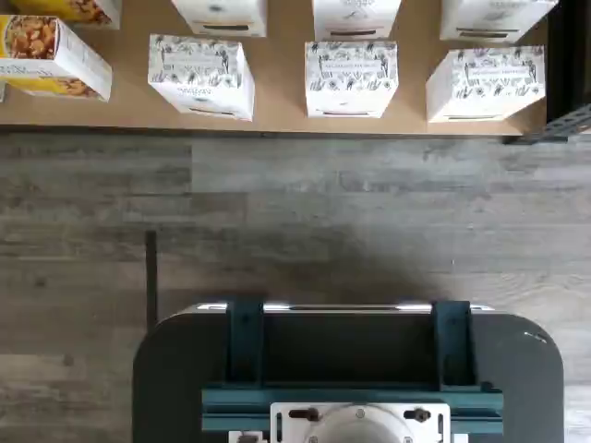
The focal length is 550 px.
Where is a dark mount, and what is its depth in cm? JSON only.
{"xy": [350, 368], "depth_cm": 64.9}
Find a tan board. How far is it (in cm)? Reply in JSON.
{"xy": [277, 107], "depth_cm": 91.2}
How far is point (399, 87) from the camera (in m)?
0.904
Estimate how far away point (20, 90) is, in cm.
92.5
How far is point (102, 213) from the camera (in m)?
0.992
